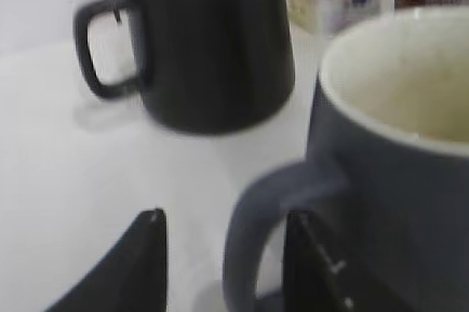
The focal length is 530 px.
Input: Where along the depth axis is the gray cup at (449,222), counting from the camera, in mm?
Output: About 129 mm from the camera.
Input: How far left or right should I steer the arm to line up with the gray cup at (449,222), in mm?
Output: Looks like 55 mm to the right.
